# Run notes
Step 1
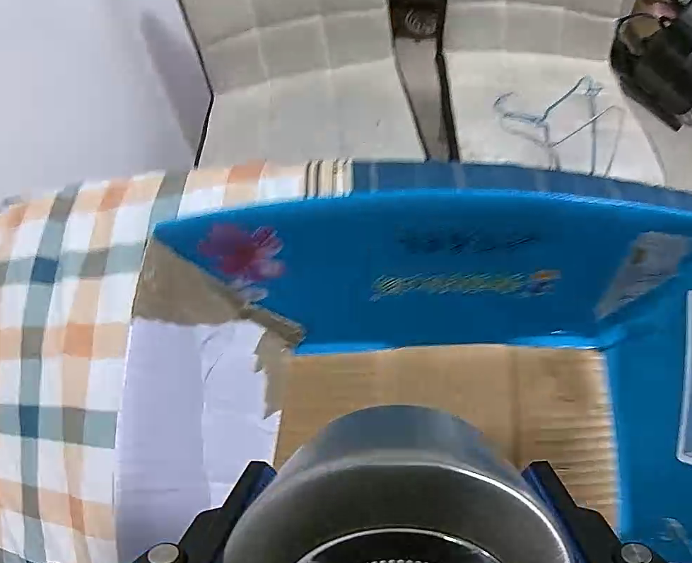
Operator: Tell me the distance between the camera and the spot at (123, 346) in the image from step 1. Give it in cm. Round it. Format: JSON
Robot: {"answer_cm": 31}
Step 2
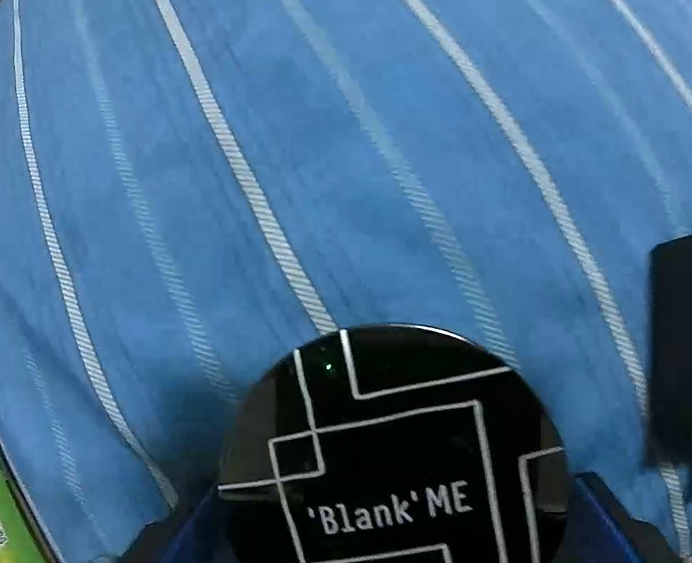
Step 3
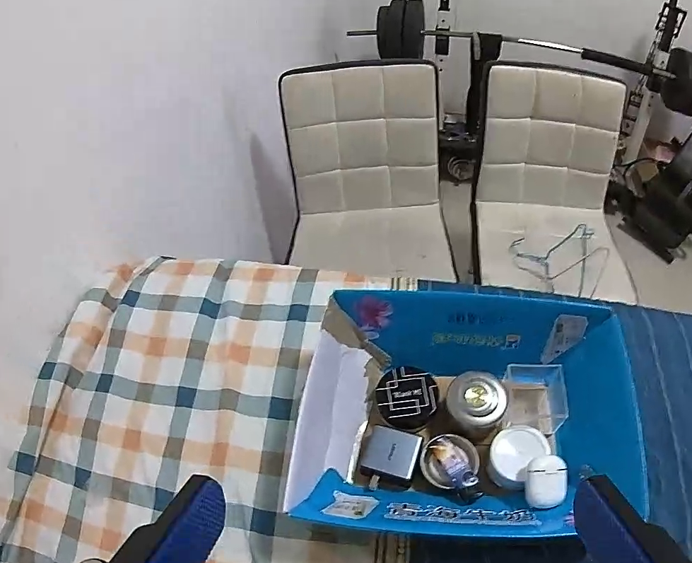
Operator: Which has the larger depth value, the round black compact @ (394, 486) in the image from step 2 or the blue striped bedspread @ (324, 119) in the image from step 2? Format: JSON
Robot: {"answer": "blue striped bedspread"}
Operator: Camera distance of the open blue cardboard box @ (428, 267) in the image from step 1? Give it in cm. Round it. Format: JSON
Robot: {"answer_cm": 23}
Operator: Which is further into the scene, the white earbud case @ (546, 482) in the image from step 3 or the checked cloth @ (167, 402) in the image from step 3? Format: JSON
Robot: {"answer": "checked cloth"}
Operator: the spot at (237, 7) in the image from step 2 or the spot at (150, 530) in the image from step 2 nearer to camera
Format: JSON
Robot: {"answer": "spot at (150, 530) in the image from step 2"}
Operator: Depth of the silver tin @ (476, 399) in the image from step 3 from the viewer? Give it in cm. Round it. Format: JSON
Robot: {"answer_cm": 45}
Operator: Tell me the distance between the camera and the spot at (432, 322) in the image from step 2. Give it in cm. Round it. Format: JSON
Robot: {"answer_cm": 11}
